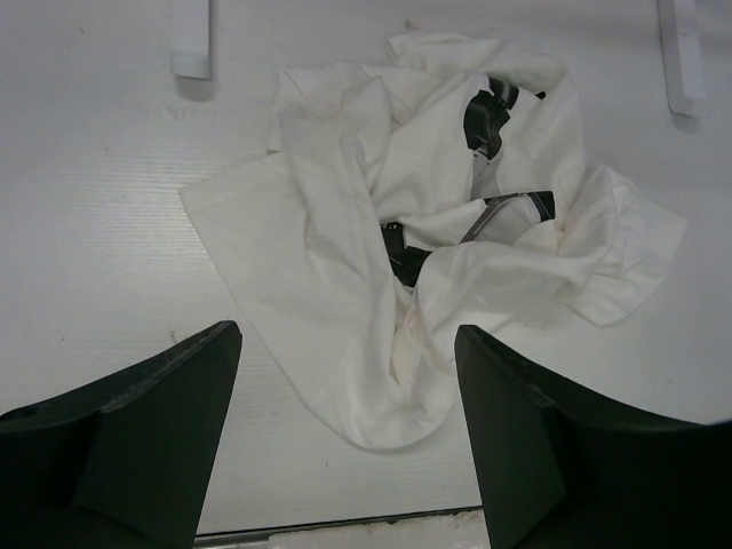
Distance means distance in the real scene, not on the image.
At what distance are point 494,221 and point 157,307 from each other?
0.916 ft

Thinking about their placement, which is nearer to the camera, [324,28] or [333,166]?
[333,166]

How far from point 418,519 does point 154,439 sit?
318mm

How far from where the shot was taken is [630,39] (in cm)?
48.7

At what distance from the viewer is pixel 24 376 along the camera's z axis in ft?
1.024

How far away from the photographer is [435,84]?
1.284 feet

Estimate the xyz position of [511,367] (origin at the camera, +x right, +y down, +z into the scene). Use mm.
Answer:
(34, 20, 102)

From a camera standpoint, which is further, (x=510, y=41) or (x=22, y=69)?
(x=510, y=41)

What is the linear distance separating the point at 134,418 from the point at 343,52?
1.325 feet

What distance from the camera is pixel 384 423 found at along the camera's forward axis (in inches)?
13.93

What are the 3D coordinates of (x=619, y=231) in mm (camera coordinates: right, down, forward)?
(250, -49, 431)

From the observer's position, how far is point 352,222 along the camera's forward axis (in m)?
0.343

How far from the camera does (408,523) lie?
0.351 metres

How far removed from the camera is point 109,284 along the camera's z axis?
33.4 cm

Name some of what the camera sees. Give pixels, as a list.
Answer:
- table (246, 372)

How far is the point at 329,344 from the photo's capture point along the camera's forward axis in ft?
1.184

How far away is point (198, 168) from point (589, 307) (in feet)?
1.209

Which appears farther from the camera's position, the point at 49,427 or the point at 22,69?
the point at 22,69
